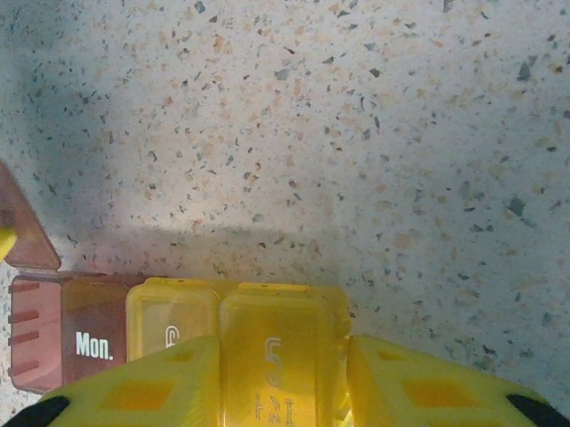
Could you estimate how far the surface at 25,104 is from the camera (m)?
Roughly 0.163 m from the viewpoint.
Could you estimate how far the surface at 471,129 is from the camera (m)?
Roughly 0.094 m from the viewpoint.
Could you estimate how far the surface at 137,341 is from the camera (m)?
Roughly 0.105 m from the viewpoint.
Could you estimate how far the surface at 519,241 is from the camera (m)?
Roughly 0.090 m from the viewpoint.
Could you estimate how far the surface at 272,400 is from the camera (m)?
Roughly 0.090 m from the viewpoint.
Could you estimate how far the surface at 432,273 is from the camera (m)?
Roughly 0.097 m from the viewpoint.
